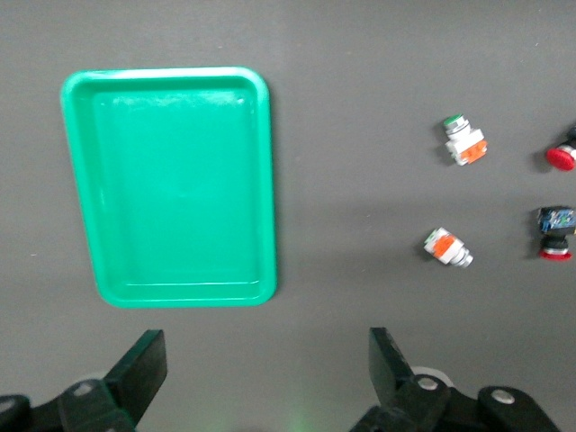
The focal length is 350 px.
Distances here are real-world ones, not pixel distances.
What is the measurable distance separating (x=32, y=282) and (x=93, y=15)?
39.9 centimetres

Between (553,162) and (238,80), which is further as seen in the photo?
(553,162)

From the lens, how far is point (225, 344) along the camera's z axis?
1.869ft

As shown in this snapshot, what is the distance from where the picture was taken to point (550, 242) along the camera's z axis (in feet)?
1.650

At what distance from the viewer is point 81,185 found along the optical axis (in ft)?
1.536

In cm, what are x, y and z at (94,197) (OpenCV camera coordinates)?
(-27.2, -3.1, 47.9)

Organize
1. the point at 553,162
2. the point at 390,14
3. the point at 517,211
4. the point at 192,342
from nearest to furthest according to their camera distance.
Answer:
1. the point at 390,14
2. the point at 553,162
3. the point at 517,211
4. the point at 192,342

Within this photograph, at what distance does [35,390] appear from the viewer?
59.5 cm

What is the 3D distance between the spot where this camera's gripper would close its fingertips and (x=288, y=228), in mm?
354

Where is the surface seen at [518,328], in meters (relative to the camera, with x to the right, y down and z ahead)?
(0.372, 0.177, 0.564)

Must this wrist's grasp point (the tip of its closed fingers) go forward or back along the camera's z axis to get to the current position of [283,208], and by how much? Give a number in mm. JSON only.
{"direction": "forward", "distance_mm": 343}

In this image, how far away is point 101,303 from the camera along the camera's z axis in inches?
21.60

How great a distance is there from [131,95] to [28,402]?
1.456ft

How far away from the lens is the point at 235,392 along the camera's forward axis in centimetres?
59.7

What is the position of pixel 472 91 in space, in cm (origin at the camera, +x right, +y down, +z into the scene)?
(24.5, -17.2, 46.4)

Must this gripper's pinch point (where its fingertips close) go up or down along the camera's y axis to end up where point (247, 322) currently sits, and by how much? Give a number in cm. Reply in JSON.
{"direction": "down", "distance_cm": 10.3}

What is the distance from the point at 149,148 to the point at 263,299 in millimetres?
268

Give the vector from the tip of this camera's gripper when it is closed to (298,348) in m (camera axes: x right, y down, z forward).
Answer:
(0.023, 0.150, 0.408)

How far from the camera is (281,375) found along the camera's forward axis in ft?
1.925

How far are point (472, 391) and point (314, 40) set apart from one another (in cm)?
61.6

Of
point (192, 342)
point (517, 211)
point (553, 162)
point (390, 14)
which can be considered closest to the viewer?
point (390, 14)

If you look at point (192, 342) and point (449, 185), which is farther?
point (192, 342)

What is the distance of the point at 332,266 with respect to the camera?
0.532 m

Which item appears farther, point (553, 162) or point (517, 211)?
point (517, 211)

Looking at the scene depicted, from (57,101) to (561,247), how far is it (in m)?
0.732

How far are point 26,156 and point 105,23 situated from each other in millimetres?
214

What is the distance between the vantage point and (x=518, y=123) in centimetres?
47.6
